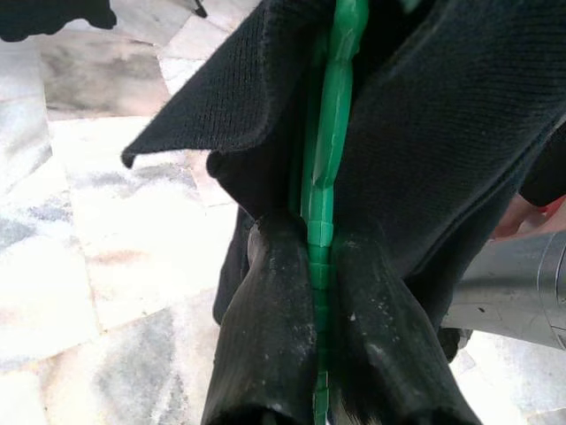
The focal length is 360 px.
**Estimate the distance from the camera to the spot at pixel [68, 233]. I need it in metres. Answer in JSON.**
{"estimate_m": 0.778}

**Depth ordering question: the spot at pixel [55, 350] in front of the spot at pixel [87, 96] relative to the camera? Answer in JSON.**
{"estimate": true}

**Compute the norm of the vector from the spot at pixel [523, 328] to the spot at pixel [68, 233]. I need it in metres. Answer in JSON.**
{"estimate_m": 0.837}

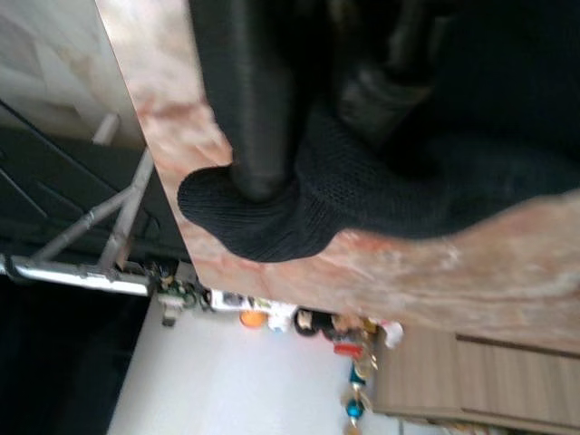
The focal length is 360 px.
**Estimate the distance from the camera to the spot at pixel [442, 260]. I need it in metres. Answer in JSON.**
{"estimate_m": 0.409}

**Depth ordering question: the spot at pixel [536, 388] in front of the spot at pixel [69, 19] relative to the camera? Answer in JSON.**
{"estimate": true}

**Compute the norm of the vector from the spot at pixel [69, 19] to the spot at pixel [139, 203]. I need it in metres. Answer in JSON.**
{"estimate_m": 0.887}

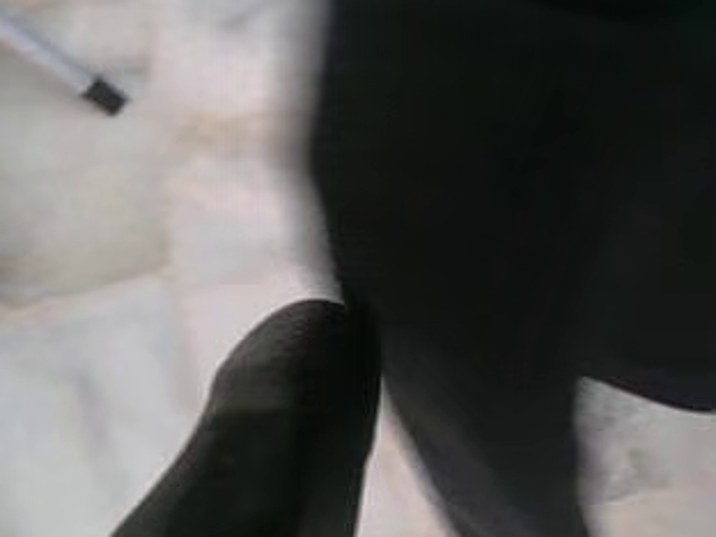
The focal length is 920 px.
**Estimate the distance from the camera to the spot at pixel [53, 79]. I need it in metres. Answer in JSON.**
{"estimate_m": 0.926}

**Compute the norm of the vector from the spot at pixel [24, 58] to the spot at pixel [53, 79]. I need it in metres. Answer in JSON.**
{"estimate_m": 0.043}

